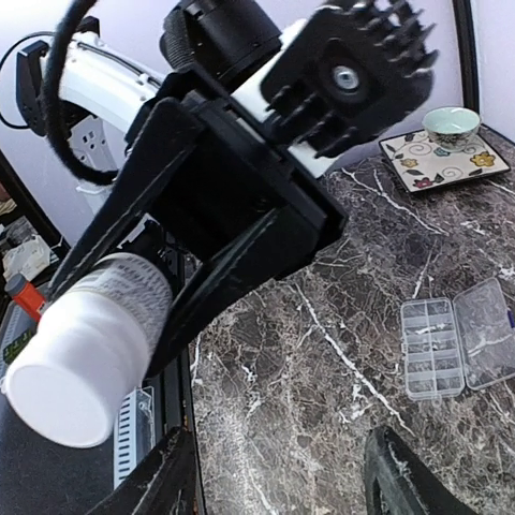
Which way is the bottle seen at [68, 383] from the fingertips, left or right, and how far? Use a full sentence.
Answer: Centering the tool tip on the bottle seen at [68, 383] calls for a sideways translation of 4.5 cm left.
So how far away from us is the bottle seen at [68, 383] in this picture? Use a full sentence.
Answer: From the viewpoint of this photo, the bottle seen at [68, 383] is 6.7 cm away.
